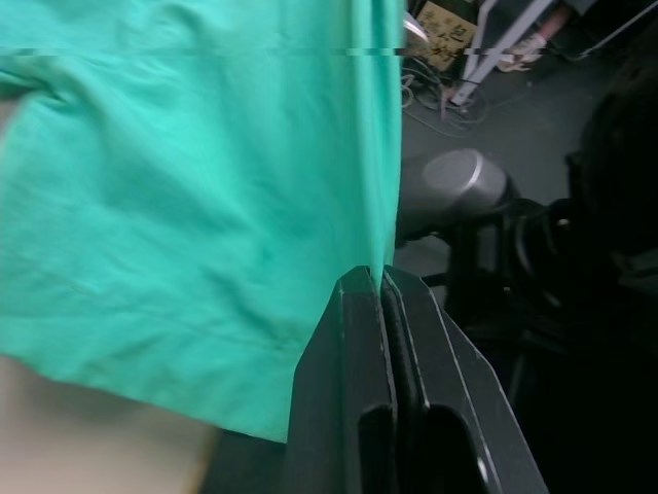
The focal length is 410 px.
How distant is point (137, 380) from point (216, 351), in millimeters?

About 25 millimetres.

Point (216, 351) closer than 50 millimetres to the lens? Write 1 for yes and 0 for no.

0

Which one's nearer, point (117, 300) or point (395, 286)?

Point (395, 286).

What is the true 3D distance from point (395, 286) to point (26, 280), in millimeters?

About 122 millimetres.

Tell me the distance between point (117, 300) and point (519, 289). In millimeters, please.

About 269 millimetres.

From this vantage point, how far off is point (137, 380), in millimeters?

About 120 millimetres.

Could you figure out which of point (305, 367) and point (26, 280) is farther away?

Point (26, 280).

